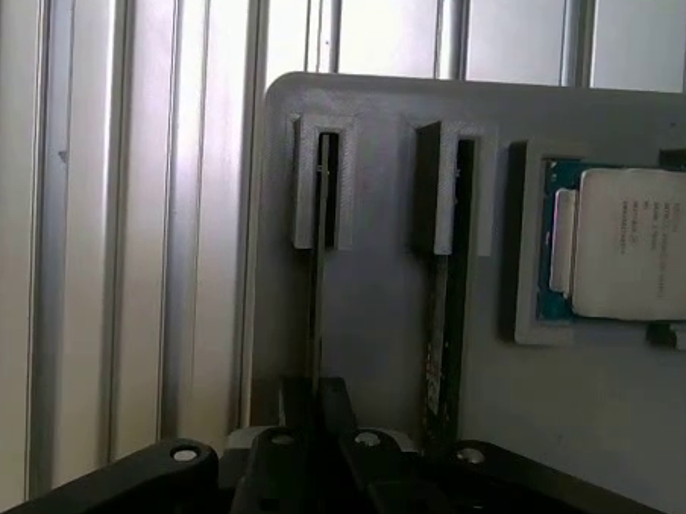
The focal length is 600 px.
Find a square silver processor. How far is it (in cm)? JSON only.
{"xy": [632, 240], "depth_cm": 16.6}
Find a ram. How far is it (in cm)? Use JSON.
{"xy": [320, 297], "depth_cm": 17.2}
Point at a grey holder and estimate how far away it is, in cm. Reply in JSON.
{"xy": [389, 147], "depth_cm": 17.6}
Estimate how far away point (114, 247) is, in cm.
18.4
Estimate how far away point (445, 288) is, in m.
0.164
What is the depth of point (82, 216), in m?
0.182
